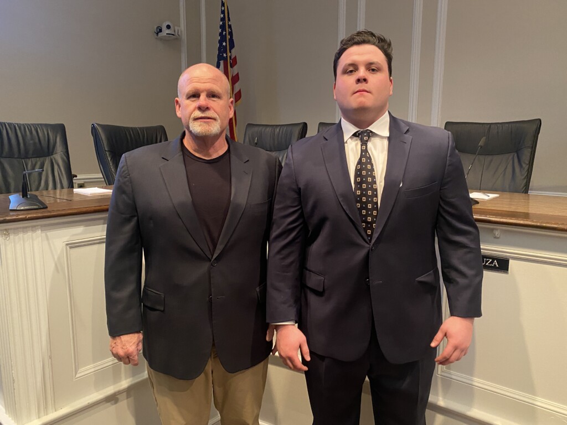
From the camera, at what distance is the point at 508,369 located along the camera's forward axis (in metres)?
1.39

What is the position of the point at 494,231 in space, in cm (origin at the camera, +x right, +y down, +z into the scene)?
(68, 6, 138)

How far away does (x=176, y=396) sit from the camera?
124 centimetres

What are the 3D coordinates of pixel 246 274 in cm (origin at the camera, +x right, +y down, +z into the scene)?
(-10, 18, 120)

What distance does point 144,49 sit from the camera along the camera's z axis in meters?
4.52

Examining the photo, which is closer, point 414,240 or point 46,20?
point 414,240

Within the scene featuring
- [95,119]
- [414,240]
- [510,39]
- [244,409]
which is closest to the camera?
[414,240]

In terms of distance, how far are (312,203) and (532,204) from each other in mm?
1113

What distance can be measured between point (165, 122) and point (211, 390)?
404cm

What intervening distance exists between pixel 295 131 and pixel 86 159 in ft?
7.43

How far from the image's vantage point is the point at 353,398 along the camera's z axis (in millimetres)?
1128

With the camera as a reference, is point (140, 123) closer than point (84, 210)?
No

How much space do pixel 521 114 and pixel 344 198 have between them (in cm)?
311

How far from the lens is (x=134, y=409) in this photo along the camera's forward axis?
1735 millimetres

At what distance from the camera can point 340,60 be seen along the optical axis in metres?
1.06

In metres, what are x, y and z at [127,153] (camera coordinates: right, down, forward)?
(-0.46, -0.17, 1.25)

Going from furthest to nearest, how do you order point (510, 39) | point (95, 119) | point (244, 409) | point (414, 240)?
1. point (95, 119)
2. point (510, 39)
3. point (244, 409)
4. point (414, 240)

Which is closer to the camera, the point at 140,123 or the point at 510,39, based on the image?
the point at 510,39

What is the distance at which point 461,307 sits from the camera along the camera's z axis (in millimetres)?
1026

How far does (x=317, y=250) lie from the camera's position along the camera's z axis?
1066 millimetres

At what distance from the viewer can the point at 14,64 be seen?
3576mm

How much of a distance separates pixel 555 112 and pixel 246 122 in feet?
10.6

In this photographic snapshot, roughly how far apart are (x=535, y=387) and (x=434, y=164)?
861mm
